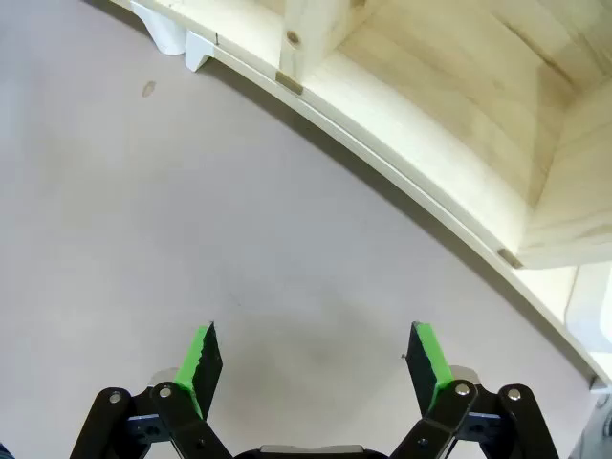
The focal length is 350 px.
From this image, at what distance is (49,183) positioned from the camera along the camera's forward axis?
9.35 inches

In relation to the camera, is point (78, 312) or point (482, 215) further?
point (78, 312)

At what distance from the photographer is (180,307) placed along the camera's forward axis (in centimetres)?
24.0

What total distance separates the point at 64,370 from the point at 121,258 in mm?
108

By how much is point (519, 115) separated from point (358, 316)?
20.2 cm

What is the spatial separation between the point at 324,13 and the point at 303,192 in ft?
0.464

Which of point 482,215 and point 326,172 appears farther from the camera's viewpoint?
point 326,172

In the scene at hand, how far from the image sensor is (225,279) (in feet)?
0.811

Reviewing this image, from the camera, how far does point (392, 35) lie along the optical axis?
0.219 meters

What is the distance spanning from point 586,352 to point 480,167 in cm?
20.3

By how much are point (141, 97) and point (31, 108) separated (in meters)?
0.126

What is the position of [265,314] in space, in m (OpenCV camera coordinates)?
(-0.030, 0.056, 0.248)

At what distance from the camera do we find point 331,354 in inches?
9.82

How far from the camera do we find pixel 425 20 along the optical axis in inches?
8.88

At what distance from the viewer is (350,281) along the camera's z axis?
10.21 inches

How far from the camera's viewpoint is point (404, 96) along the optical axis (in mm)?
210

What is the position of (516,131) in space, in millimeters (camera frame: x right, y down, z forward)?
(158, -80, 220)

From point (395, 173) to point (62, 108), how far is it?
0.294m

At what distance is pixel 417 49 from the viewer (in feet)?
0.718

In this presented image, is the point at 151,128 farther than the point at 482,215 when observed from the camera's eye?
Yes

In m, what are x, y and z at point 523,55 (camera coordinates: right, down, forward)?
(0.188, -0.157, 0.230)
